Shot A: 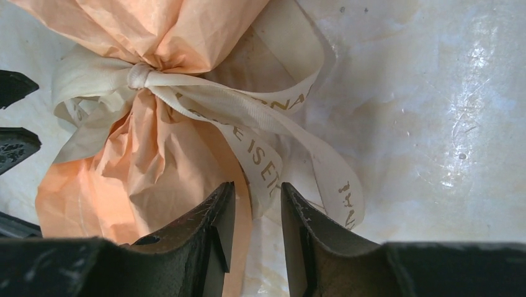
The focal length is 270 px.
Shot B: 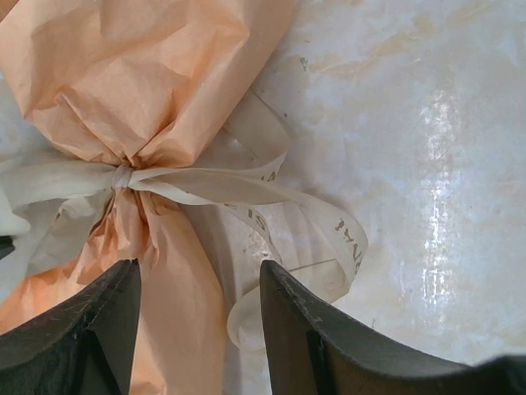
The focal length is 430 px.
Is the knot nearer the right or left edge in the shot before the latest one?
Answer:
left
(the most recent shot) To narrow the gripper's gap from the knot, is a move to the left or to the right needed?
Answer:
left
